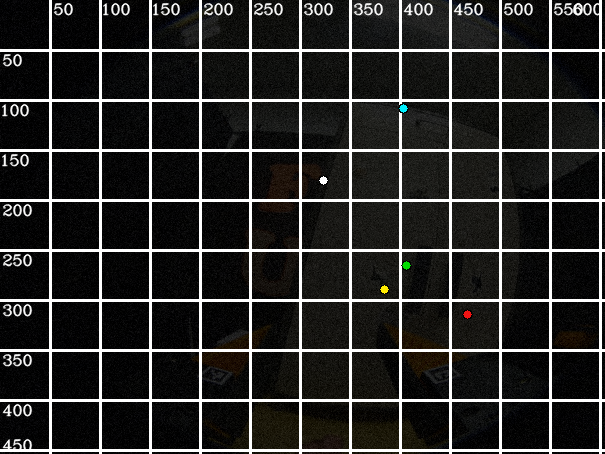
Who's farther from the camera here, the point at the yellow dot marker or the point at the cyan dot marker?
the point at the cyan dot marker
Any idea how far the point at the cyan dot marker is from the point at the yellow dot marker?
56.9 cm
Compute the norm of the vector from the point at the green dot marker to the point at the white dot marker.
26.5 cm
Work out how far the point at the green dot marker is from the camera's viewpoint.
33.0 cm
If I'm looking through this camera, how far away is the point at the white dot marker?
42.7 cm
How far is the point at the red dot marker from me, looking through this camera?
25.9 cm
